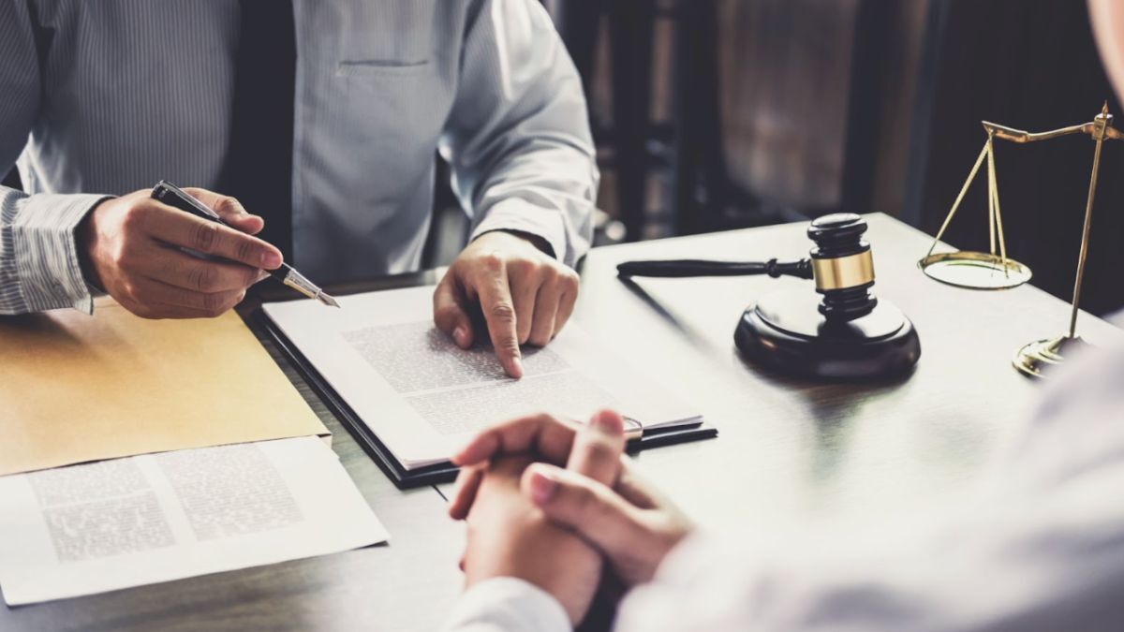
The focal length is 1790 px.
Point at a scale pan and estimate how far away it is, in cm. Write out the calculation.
Position in the image: (974, 270)
Edge pixels: (917, 264), (1029, 275)
Apparent size = sqrt((1029 - 917)^2 + (275 - 264)^2) = 113 px
Physical size: about 7.8 cm
Distance = focal length * physical size / apparent size = 1790 * 7.8 / 113 = 123.6 cm
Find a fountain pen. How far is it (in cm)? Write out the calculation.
Position in the image: (208, 213)
Edge pixels: (156, 184), (338, 306)
Apparent size = sqrt((338 - 156)^2 + (306 - 184)^2) = 219 px
Physical size: about 13.9 cm
Distance = focal length * physical size / apparent size = 1790 * 13.9 / 219 = 113.6 cm
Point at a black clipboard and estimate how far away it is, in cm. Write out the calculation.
Position in the image: (445, 467)
Edge pixels: (257, 322), (712, 436)
Apparent size = sqrt((712 - 257)^2 + (436 - 322)^2) = 469 px
Physical size: about 28.1 cm
Distance = focal length * physical size / apparent size = 1790 * 28.1 / 469 = 107.2 cm
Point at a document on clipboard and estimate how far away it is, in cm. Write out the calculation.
Position in the image: (459, 381)
Edge pixels: (280, 345), (712, 429)
Apparent size = sqrt((712 - 280)^2 + (429 - 345)^2) = 440 px
Physical size: about 27.9 cm
Distance = focal length * physical size / apparent size = 1790 * 27.9 / 440 = 113.5 cm
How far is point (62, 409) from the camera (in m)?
1.06
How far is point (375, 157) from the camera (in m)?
1.50
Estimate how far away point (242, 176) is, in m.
1.44
